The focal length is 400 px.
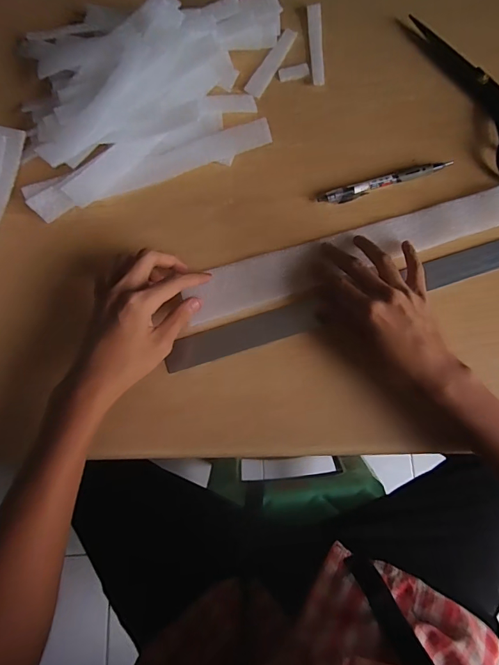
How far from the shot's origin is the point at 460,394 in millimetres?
314

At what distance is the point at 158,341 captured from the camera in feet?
1.139

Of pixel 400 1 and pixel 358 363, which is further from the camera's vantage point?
pixel 400 1

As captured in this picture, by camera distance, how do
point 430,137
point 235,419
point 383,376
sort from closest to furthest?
point 383,376, point 235,419, point 430,137

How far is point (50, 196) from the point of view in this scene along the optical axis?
41.0cm

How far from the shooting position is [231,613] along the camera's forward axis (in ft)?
1.318

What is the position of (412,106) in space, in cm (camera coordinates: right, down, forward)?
(18.0, -24.9, 41.8)

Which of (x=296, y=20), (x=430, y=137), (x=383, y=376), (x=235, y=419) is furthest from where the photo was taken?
(x=296, y=20)

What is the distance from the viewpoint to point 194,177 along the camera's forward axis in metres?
0.429

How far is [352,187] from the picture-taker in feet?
1.324

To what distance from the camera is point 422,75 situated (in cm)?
42.6

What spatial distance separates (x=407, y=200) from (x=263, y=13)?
262 mm

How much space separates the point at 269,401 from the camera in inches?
14.57

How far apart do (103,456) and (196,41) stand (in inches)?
15.95

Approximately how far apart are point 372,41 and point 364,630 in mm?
619

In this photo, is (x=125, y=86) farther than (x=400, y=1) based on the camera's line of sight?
No

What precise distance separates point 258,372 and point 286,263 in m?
0.112

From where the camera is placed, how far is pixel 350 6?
0.458 m

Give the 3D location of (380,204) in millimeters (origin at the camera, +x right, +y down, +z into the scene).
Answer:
(137, -134, 401)

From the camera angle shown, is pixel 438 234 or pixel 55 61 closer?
pixel 438 234

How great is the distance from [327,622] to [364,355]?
0.258 meters

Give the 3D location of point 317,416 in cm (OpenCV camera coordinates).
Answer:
(6.2, 7.5, 35.7)

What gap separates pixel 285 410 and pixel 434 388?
0.425ft
